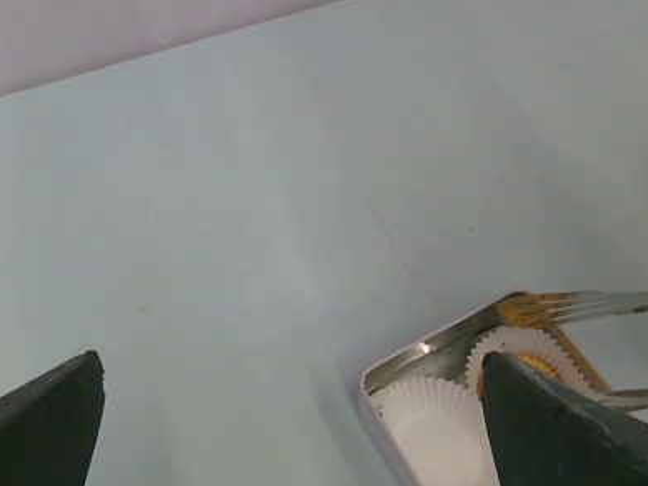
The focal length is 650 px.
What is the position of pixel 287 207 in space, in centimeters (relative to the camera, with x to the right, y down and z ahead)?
(-2.6, -2.5, 46.4)

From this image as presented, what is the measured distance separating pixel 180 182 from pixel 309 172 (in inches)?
3.71

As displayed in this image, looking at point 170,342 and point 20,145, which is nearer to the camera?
point 170,342

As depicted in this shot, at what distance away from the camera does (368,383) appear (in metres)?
0.353

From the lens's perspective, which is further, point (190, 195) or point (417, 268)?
point (190, 195)

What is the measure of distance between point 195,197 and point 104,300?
0.099m

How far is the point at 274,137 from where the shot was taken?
49.9cm

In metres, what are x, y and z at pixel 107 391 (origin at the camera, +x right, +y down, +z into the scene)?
(-0.135, 0.092, 0.392)

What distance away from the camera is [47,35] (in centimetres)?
51.6

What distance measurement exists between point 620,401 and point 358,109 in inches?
10.94

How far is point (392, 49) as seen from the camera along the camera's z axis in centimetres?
54.7

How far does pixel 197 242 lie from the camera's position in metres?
0.450

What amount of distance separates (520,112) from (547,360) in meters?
0.216

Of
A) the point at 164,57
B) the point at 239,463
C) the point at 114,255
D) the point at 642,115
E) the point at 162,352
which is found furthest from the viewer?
the point at 164,57

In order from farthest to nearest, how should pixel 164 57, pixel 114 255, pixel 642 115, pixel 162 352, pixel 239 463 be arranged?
pixel 164 57
pixel 642 115
pixel 114 255
pixel 162 352
pixel 239 463

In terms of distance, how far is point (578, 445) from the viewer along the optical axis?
0.097 metres

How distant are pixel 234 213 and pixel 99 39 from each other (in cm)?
20.2

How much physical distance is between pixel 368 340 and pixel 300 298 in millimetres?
53

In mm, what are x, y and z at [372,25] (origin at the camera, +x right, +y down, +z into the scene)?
(40, -181, 563)

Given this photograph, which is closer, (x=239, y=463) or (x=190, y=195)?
(x=239, y=463)

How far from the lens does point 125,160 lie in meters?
0.492

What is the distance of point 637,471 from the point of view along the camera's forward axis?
3.18 inches

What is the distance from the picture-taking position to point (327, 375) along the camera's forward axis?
39.4 cm
